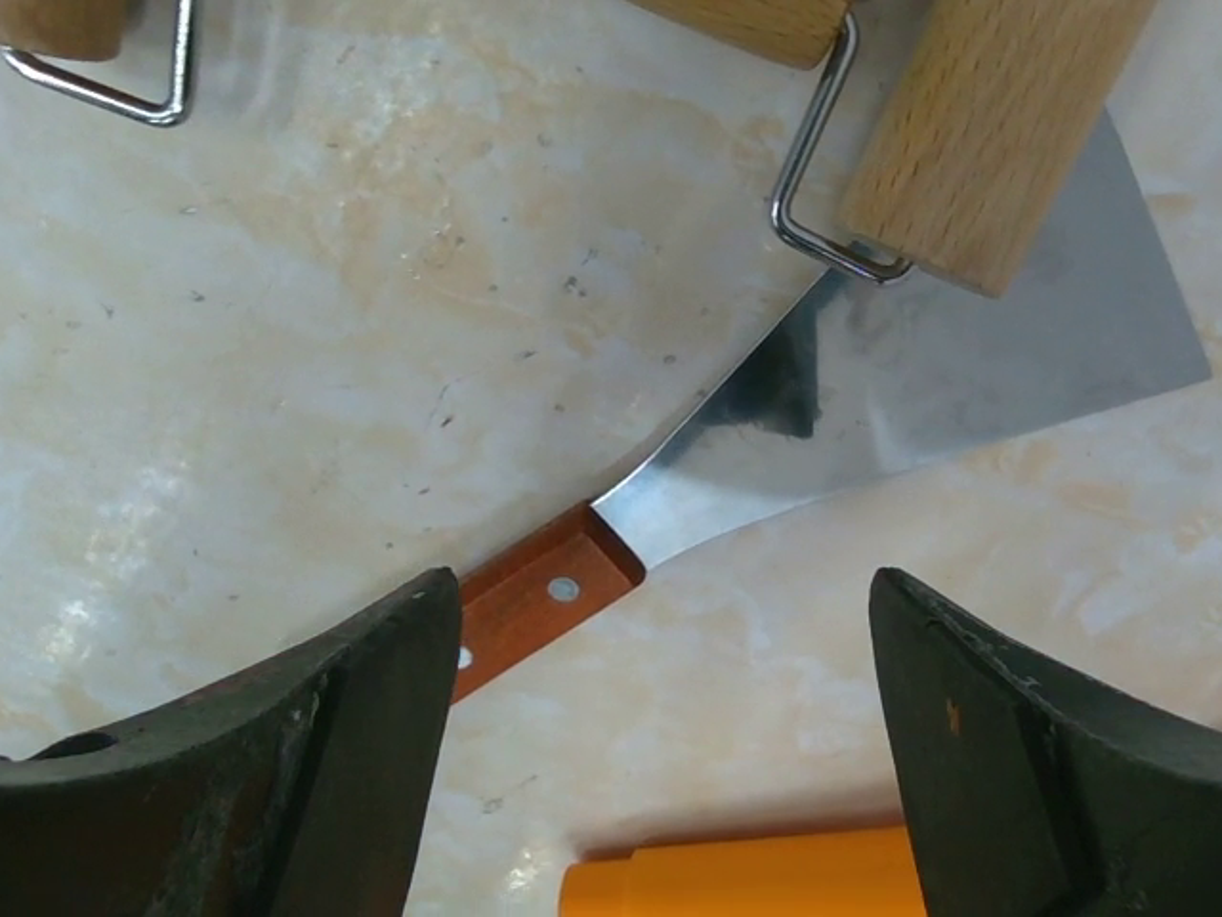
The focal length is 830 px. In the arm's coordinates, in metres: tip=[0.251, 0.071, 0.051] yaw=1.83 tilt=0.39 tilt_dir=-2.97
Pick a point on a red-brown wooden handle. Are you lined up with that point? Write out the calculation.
Red-brown wooden handle: pixel (571, 568)
Where the gripper would land: (662, 474)
Gap right in the picture: about -0.020 m
Gap up in the picture: about -0.016 m
Picture right, in the arm's axes = (cos(yaw), sin(yaw)) = (cos(1.83), sin(1.83)) = (-0.256, 0.967)
Picture up, in the arm's axes = (-sin(yaw), cos(yaw)) = (-0.967, -0.256)
Move = gap right * picture right + gap up * picture up = -0.020 * (-0.256, 0.967) + (-0.016) * (-0.967, -0.256) = (0.021, -0.015) m
Target = tip + move = (0.251, 0.071) + (0.021, -0.015) = (0.272, 0.056) m
Distance to move = sqrt(0.021^2 + (-0.015)^2) = 0.026 m
Lined up (within 0.02 m)? 0.026 >= 0.02, so no
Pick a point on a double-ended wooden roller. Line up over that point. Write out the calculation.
Double-ended wooden roller: pixel (988, 119)
Where the gripper would land: (662, 474)
Gap right in the picture: about 0.046 m
Gap up in the picture: about 0.077 m
Picture right, in the arm's axes = (cos(yaw), sin(yaw)) = (cos(1.83), sin(1.83)) = (-0.256, 0.967)
Picture up, in the arm's axes = (-sin(yaw), cos(yaw)) = (-0.967, -0.256)
Move = gap right * picture right + gap up * picture up = 0.046 * (-0.256, 0.967) + 0.077 * (-0.967, -0.256) = (-0.086, 0.025) m
Target = tip + move = (0.251, 0.071) + (-0.086, 0.025) = (0.165, 0.096) m
Distance to move = sqrt((-0.086)^2 + 0.025^2) = 0.090 m
Already lined up (within 0.02 m)? 0.090 >= 0.02, so no
